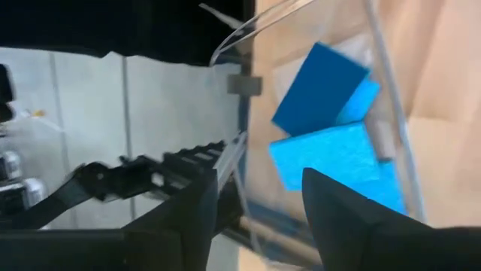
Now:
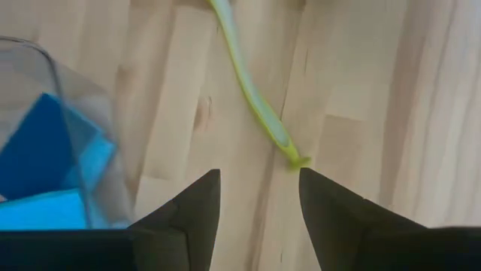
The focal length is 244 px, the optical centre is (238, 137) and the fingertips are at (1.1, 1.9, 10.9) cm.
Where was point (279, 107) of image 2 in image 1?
out of view
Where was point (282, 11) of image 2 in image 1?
out of view
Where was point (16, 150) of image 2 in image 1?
[297, 93]
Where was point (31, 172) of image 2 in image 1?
[308, 111]
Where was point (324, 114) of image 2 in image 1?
out of view
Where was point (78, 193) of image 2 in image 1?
[361, 126]
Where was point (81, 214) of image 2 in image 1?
[368, 146]
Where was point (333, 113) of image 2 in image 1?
out of view
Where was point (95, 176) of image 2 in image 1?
[360, 116]
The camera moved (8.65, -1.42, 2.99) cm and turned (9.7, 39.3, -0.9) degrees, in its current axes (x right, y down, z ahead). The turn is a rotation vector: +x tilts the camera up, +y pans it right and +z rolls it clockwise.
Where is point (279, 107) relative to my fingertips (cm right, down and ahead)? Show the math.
Match in image 1: out of view, so can't triangulate
Depth: about 26.6 cm
Right of the camera = (x - centre x) * depth / focal length = (279 - 238) * 26.6 / 244 = 4.5 cm
Down from the camera = (y - centre y) * depth / focal length = (107 - 137) * 26.6 / 244 = -3.3 cm
From the fingertips = (right, down, depth) - fingertips = (4.5, -3.3, 26.6) - (1.1, 1.9, 10.9) = (3.4, -5.2, 15.7) cm
Between the fingers? no
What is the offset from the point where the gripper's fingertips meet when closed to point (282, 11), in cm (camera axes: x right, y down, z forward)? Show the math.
Match in image 1: out of view, so can't triangulate
Depth: about 26.4 cm
Right of the camera: about 4.9 cm
Down from the camera: about -13.7 cm
From the fingertips = (right, down, depth) - fingertips = (4.9, -13.7, 26.4) - (1.1, 1.9, 10.9) = (3.8, -15.6, 15.5) cm
Between the fingers? no
